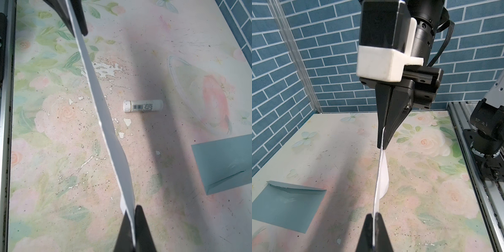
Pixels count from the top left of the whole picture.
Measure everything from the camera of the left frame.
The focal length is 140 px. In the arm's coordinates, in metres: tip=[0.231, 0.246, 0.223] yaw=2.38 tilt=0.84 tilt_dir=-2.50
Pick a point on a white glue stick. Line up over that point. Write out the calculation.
White glue stick: at (143, 105)
Spot straight below the gripper: (112, 196)
Offset right in the picture ~ 0.065 m
Offset up in the picture ~ 0.189 m
Picture right, in the arm's axes = (cos(yaw), sin(yaw)) = (cos(2.38), sin(2.38)) = (-0.724, 0.690)
Picture up, in the arm's axes = (-sin(yaw), cos(yaw)) = (-0.690, -0.724)
Move = offset right * picture right + offset up * picture up = 0.065 * (-0.724, 0.690) + 0.189 * (-0.690, -0.724) = (-0.177, -0.092) m
New position = tip + move = (0.231, 0.246) + (-0.177, -0.092) = (0.054, 0.154) m
Distance to move = sqrt((-0.177)**2 + (-0.092)**2) = 0.199 m
Lined up to begin with (within 0.02 m)? 0.199 >= 0.02, so no
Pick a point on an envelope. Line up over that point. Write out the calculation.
Envelope: at (232, 161)
Spot straight below the gripper: (112, 196)
Offset right in the picture ~ 0.302 m
Offset up in the picture ~ 0.073 m
Picture right, in the arm's axes = (cos(yaw), sin(yaw)) = (cos(2.38), sin(2.38)) = (-0.724, 0.690)
Picture up, in the arm's axes = (-sin(yaw), cos(yaw)) = (-0.690, -0.724)
Move = offset right * picture right + offset up * picture up = 0.302 * (-0.724, 0.690) + 0.073 * (-0.690, -0.724) = (-0.269, 0.156) m
New position = tip + move = (0.231, 0.246) + (-0.269, 0.156) = (-0.038, 0.402) m
Distance to move = sqrt((-0.269)**2 + 0.156**2) = 0.311 m
Lined up to begin with (within 0.02 m)? 0.311 >= 0.02, so no
